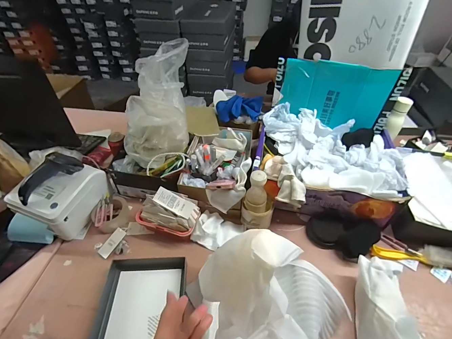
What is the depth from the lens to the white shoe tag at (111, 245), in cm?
67.0
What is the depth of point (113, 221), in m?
0.693
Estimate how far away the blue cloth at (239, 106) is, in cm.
90.3
